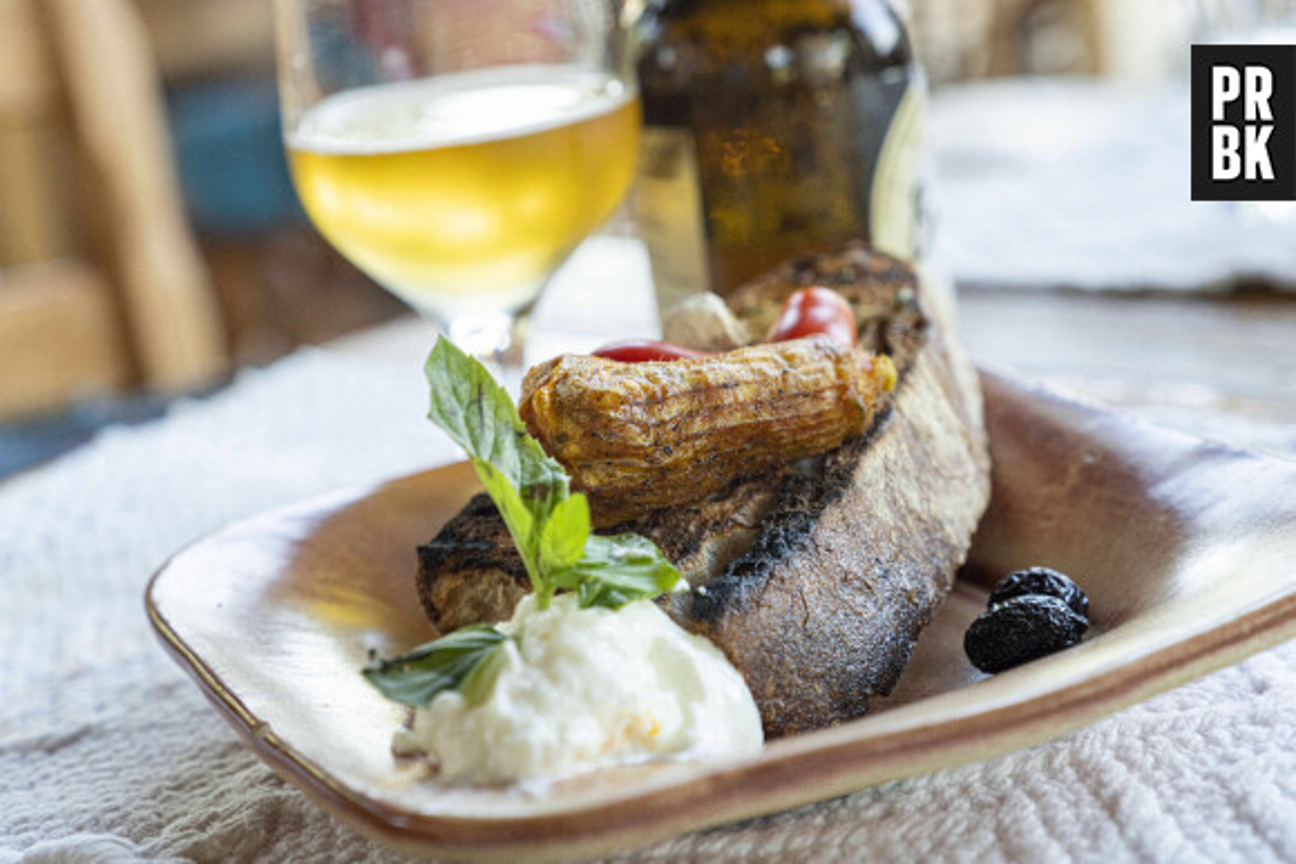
Set the gripper width for the green basil sprig: how wide is it? Tell me briefly.
=> Close to 5.5 cm.
Give your best guess for how wide the grilled bread slice is. Tell me briefly.
=> Around 8.5 cm, I'd say.
Say the depth of the white tzatziki sauce. Tell me briefly.
=> Looks like 37.8 cm.
